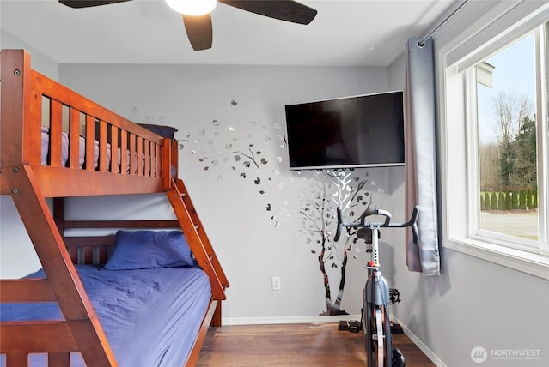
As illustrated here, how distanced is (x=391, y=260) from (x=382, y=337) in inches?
46.8

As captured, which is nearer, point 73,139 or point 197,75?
point 73,139

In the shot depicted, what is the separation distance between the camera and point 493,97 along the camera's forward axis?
1.85 m

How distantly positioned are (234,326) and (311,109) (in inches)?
85.3

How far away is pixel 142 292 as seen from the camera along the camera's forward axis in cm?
184

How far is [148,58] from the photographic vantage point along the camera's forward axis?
2805mm

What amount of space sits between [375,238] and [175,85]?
2.35 meters

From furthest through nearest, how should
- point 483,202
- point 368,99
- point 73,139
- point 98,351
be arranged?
point 368,99, point 483,202, point 73,139, point 98,351

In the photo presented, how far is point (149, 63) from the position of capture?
9.53ft

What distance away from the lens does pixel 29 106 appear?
95 cm

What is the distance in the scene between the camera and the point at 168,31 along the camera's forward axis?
7.59ft

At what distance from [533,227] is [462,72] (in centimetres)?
112

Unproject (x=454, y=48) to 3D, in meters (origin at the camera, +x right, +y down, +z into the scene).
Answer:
(1.19, -0.89, 1.94)

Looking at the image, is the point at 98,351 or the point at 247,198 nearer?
the point at 98,351

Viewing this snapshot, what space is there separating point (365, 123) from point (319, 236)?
1159mm

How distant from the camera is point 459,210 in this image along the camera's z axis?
6.71 ft

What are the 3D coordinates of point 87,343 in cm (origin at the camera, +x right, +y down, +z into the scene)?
(-57, 48, 89)

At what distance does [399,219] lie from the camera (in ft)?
9.02

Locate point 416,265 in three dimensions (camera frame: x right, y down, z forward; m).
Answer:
(1.02, 0.59, 2.13)

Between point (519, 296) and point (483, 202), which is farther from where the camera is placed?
point (483, 202)

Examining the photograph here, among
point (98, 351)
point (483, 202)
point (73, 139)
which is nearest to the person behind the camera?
point (98, 351)

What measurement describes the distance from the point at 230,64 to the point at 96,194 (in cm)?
204

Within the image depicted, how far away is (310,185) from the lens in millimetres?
2931
